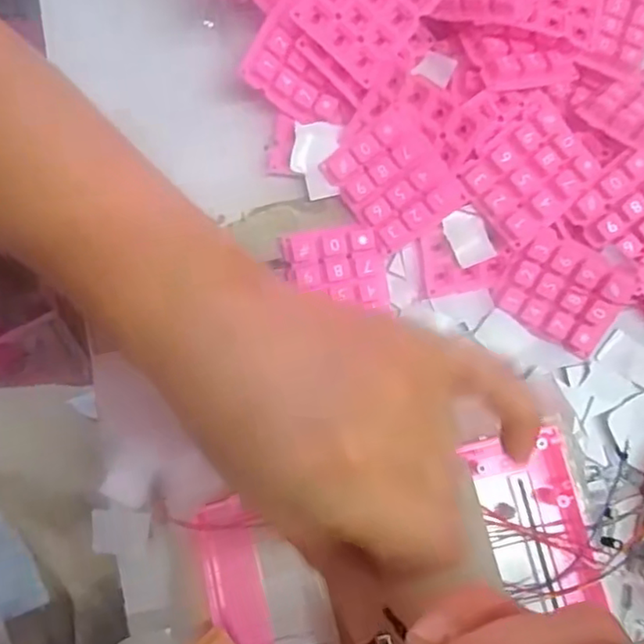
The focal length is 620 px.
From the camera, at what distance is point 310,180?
0.322 meters

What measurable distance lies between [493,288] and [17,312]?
2.791 ft

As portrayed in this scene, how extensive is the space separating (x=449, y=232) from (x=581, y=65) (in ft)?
0.377

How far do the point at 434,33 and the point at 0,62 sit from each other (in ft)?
0.681

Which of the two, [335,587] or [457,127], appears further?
[457,127]

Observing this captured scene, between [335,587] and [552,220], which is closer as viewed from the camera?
[335,587]

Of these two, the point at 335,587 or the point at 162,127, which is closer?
the point at 335,587

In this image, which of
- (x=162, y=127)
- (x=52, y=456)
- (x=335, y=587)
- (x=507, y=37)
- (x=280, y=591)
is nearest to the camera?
(x=335, y=587)

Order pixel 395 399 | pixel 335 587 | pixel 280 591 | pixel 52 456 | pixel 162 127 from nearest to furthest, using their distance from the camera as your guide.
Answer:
pixel 395 399, pixel 335 587, pixel 280 591, pixel 162 127, pixel 52 456

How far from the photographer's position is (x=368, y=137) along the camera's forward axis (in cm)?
31.1

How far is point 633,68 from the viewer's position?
1.052ft

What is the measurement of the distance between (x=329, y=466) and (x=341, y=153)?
7.63 inches

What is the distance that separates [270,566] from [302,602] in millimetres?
20

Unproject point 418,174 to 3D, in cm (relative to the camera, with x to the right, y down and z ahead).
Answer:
(4.7, -7.1, 30.1)

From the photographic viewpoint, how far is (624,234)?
1.013 ft

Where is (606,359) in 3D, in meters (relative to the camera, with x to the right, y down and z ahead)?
(0.145, 0.019, 0.318)

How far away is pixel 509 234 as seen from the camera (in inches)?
12.00

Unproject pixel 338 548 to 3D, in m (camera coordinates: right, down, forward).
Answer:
(0.005, 0.073, 0.201)

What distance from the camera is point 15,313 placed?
0.965 m

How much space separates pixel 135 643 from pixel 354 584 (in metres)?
0.123

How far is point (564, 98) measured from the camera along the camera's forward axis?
337mm

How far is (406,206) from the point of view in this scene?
30.9cm

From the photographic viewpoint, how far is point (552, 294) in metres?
0.313
